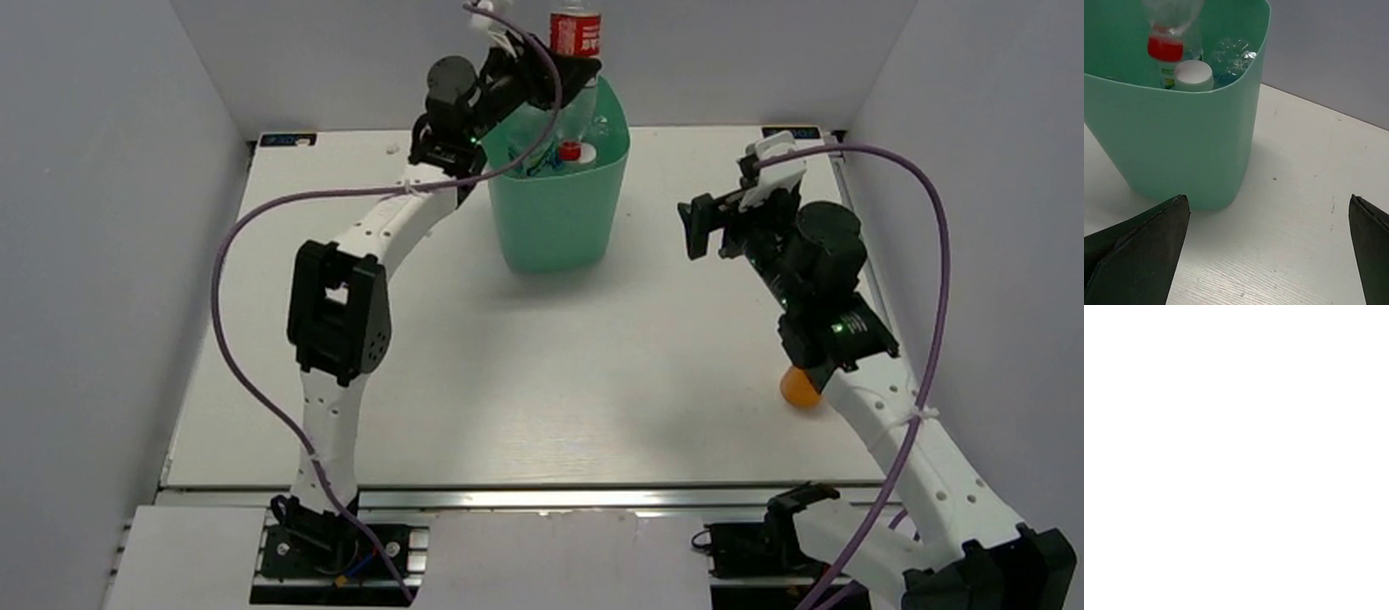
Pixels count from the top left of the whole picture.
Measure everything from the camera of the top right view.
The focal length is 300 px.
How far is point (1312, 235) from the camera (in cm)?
47.4
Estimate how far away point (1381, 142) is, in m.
0.606
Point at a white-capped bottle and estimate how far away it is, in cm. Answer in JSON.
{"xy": [1194, 74], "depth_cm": 30.8}
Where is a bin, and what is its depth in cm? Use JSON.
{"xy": [1152, 128], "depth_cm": 29.2}
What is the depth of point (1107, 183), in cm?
47.8
